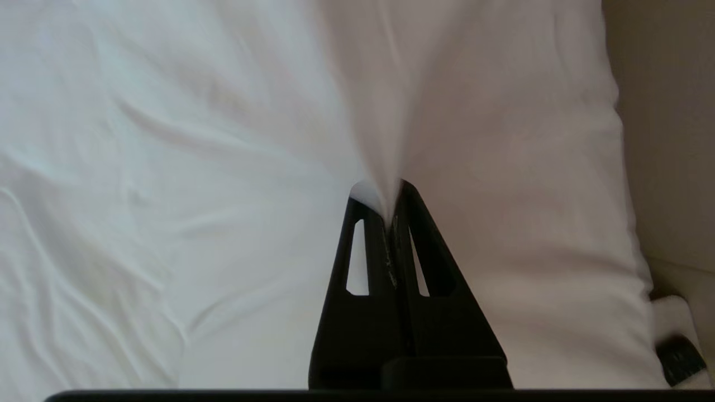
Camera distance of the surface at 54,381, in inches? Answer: 14.1 inches.
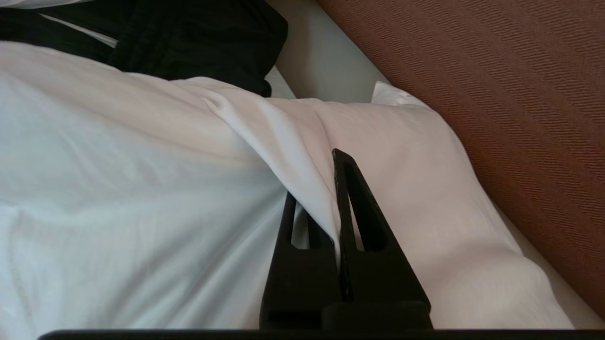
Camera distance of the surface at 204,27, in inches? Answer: 15.6 inches.
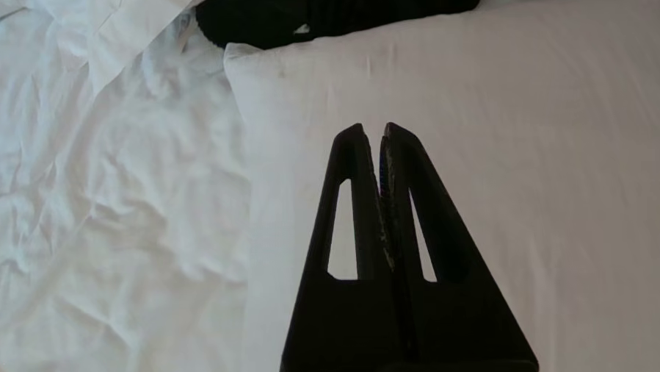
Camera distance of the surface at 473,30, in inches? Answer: 12.7 inches.
